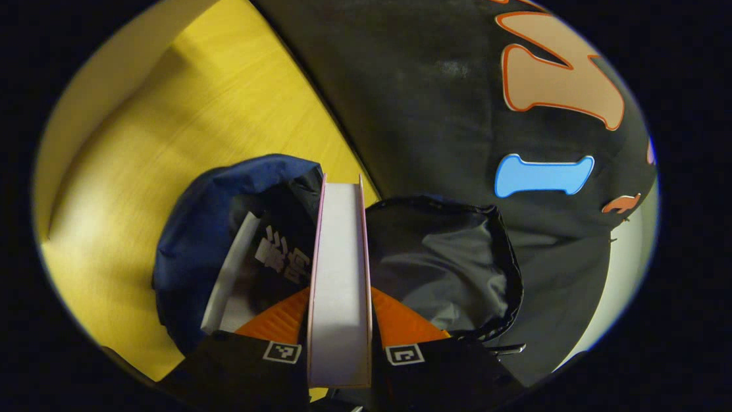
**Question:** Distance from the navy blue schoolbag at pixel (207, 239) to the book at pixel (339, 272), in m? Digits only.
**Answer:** 0.130

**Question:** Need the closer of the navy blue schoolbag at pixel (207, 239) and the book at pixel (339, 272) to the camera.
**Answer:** book

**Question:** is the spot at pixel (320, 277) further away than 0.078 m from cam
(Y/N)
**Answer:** Y

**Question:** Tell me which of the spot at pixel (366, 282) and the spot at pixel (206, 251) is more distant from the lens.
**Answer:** spot at pixel (206, 251)

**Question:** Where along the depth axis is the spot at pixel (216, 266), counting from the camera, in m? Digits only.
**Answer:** 0.147

